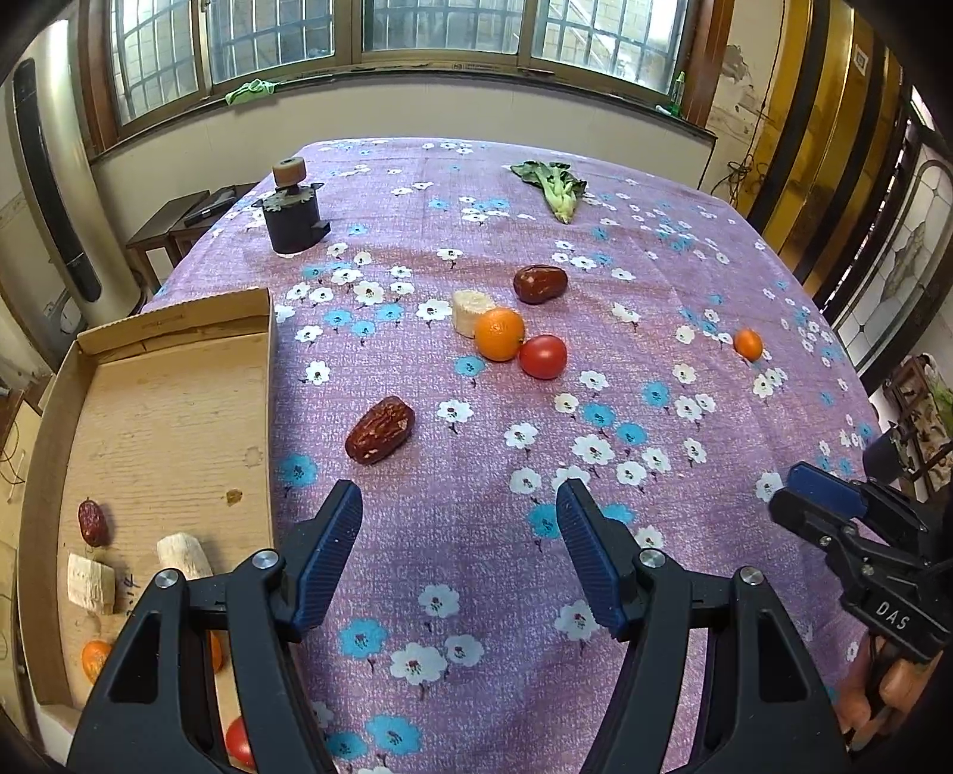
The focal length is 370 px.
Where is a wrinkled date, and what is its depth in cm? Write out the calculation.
Location: (380, 430)
Opposite edges: (354, 460), (406, 404)
Size in pixels = sqrt((406 - 354)^2 + (460 - 404)^2) = 76 px
Real size: about 4.3 cm
Depth = focal length * real size / size in pixels = 370 * 4.3 / 76 = 20.9 cm
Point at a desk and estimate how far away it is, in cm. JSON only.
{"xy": [685, 250], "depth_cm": 39.7}
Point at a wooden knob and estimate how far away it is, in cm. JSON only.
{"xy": [289, 172], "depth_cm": 28.1}
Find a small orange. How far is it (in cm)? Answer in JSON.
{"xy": [748, 344], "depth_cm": 27.1}
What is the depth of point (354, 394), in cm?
23.4
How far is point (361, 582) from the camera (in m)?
0.164
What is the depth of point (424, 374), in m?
0.247
